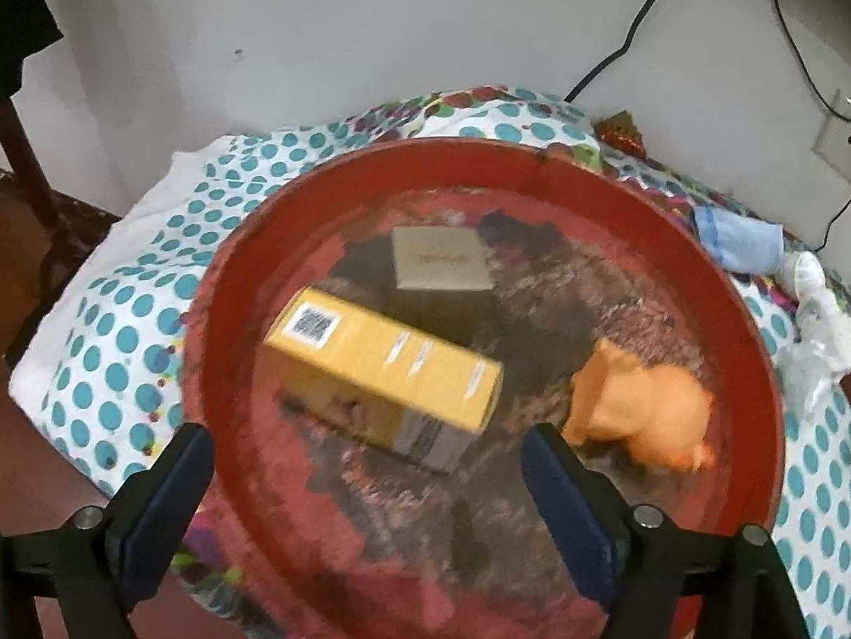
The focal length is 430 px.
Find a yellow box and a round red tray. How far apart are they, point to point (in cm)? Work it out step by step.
Yellow box: at (418, 396), depth ≈ 14.6 cm
Round red tray: at (433, 584), depth ≈ 14.7 cm
Offset across the image ≈ 8.2 cm
Depth offset = 14.7 - 14.6 = 0.1 cm
Distance = √(offset across the image² + depth offset²) = √(8.2² + 0.1²) = 8.2 cm
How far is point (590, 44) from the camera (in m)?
0.332
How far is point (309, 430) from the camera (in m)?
0.189
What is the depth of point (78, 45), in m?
0.616
